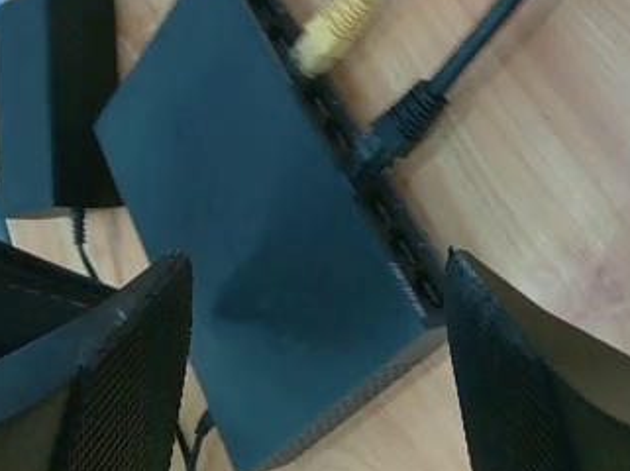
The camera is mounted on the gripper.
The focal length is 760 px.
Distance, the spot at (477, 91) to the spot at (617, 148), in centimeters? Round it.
5 centimeters
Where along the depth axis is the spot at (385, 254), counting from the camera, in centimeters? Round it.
21 centimeters
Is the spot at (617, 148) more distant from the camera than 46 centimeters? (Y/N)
N
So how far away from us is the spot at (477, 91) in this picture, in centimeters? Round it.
22 centimeters
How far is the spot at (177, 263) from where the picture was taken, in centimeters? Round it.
14 centimeters
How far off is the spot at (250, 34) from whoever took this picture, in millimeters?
251 millimeters
